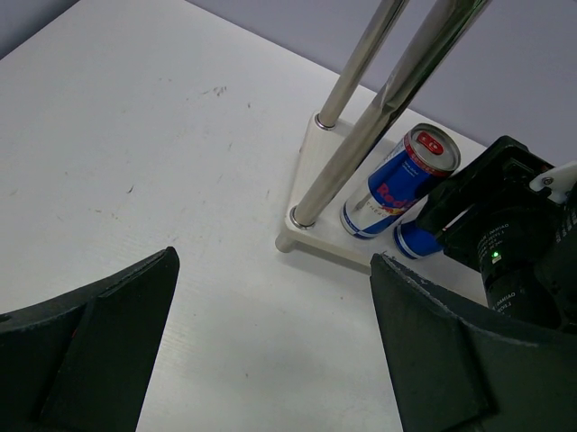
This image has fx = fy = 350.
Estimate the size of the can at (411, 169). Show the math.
Physical span ≈ 13.7 cm
Opposite edges: (349, 232), (447, 135)
Span in pixels = √((447 − 349)² + (232 − 135)²) = 138 px
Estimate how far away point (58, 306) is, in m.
0.086
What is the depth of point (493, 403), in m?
0.062
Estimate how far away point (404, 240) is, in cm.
39.2
